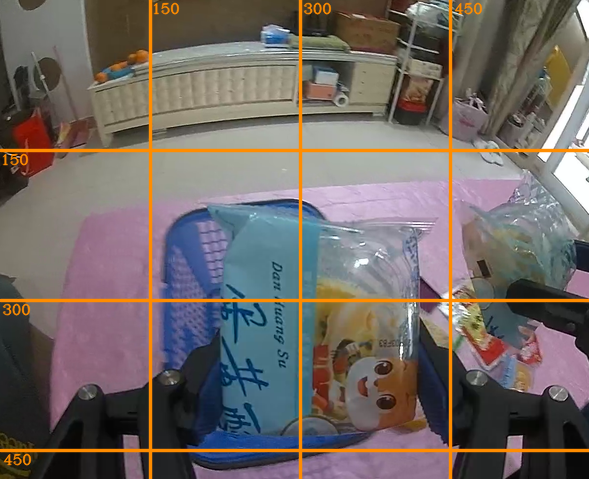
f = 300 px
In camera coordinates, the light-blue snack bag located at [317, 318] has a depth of ten centimetres.
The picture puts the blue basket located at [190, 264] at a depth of thirty-three centimetres.
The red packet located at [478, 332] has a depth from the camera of thirty-six centimetres.
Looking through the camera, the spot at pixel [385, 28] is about one hundred twenty-seven centimetres away.
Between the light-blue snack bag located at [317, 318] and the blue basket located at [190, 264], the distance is twenty-six centimetres.
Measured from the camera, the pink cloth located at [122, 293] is thirty-eight centimetres away.
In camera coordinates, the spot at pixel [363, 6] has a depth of one hundred thirty-four centimetres.
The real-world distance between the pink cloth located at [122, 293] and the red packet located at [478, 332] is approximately fifty-two centimetres.
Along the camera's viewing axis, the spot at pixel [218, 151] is one hundred thirty-three centimetres out.
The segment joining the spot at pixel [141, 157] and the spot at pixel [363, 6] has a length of one hundred fifty centimetres.
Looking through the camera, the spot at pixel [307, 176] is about one hundred twenty-six centimetres away.
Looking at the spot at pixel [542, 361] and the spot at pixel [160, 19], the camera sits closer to the spot at pixel [542, 361].
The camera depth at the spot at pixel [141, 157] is one hundred twenty-eight centimetres.
